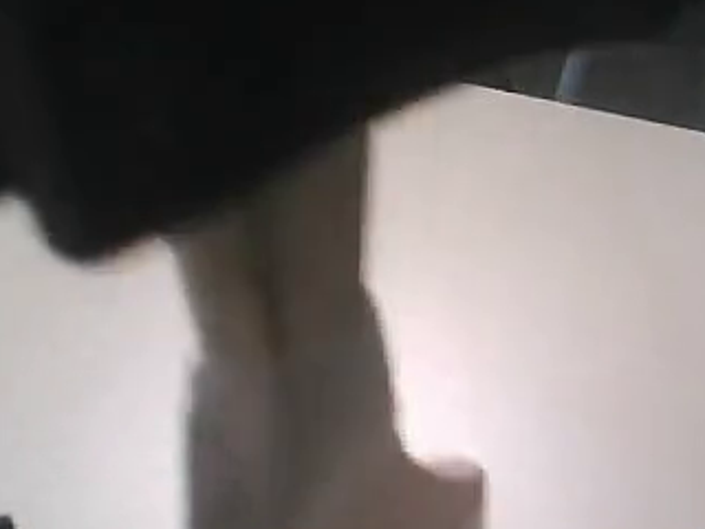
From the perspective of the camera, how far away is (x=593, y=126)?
2.652 feet

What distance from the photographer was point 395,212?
620 mm

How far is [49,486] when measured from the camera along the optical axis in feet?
1.251

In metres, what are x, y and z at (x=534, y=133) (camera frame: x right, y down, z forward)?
(0.130, -0.093, 0.770)

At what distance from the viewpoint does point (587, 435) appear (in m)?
0.465

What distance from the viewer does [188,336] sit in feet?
1.555

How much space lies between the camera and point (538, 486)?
429 mm

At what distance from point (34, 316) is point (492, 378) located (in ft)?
0.662

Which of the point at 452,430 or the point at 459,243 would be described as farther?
the point at 459,243

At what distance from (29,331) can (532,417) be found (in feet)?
0.708

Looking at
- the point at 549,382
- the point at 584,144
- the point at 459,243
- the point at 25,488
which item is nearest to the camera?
the point at 25,488

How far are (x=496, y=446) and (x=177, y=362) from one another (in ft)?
0.453

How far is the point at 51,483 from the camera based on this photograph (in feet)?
1.252

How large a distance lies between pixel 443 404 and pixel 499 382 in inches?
1.42

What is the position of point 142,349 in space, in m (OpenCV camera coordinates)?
(-0.088, 0.036, 0.459)

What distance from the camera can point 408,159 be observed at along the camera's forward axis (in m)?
0.689

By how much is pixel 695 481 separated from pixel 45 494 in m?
0.261

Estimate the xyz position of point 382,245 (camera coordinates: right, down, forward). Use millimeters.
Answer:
(16, -10, 580)

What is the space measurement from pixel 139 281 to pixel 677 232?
34.2 cm

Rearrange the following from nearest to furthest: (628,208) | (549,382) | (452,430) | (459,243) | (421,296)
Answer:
(452,430) < (549,382) < (421,296) < (459,243) < (628,208)

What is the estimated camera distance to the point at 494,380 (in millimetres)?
488

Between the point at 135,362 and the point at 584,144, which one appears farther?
the point at 584,144
